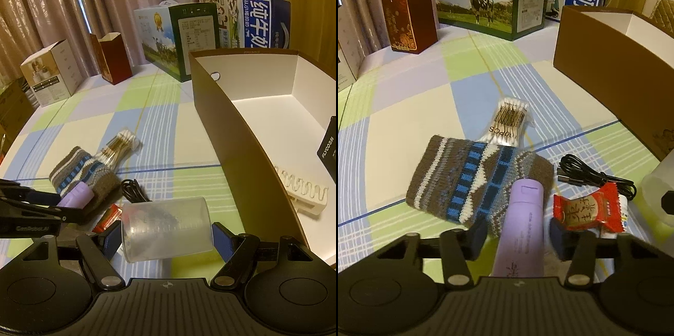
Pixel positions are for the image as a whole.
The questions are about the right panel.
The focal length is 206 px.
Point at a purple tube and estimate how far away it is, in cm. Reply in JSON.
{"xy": [522, 231], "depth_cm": 14.8}
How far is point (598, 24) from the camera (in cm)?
20.5
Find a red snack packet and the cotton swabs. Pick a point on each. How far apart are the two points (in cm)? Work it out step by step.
Red snack packet: at (587, 214), depth ≈ 17.2 cm
Cotton swabs: at (507, 123), depth ≈ 22.9 cm
Difference in the image plane ≈ 11.8 cm
Depth difference = 22.9 - 17.2 = 5.7 cm
Total distance = √(difference in the image plane² + depth difference²) = √(11.8² + 5.7²) = 13.1 cm
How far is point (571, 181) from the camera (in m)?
0.217
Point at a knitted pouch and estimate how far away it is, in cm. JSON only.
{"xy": [474, 181], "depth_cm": 19.4}
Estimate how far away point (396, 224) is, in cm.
18.8
